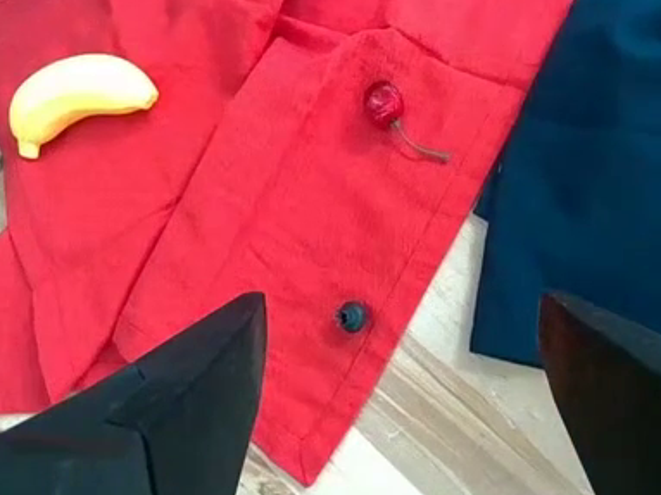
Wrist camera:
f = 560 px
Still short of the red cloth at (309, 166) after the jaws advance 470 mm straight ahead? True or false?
False
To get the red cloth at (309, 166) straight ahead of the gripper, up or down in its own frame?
Down
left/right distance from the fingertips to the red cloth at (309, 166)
Left 0.036 m
